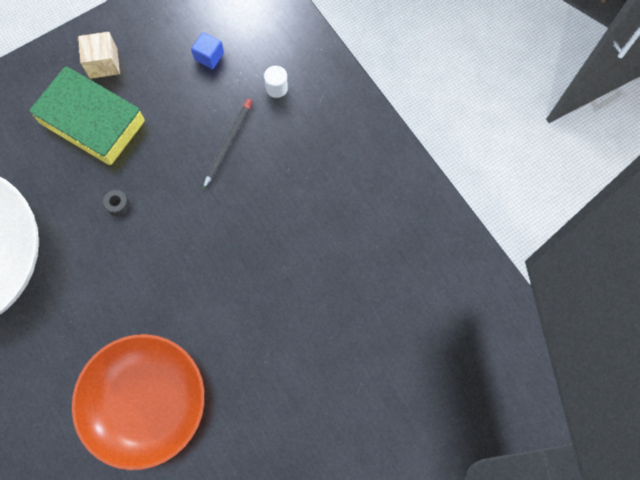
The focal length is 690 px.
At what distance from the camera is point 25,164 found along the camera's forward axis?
0.843 m

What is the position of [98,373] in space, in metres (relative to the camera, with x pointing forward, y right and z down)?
(0.751, -0.241, 0.145)

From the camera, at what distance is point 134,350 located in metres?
0.760

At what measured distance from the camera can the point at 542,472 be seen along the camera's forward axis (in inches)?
28.77

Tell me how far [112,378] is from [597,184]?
1345 millimetres

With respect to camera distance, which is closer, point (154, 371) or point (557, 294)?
point (557, 294)

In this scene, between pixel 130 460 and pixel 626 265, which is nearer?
pixel 626 265

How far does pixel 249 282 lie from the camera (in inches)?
31.53

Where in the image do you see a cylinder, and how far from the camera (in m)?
(276, 81), 0.842 m

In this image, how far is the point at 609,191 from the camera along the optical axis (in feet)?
1.581

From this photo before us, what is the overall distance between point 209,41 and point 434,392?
504 millimetres

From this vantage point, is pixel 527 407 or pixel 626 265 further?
pixel 527 407

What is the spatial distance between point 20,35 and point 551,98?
139.9 cm

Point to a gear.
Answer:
[114, 197]

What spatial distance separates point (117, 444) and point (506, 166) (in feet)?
4.132

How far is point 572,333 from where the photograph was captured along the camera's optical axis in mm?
585

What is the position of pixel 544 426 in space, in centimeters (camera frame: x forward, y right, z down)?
(75.4, 24.5, 20.4)

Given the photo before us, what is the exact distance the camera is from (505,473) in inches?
28.75

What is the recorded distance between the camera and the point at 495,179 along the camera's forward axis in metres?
1.707
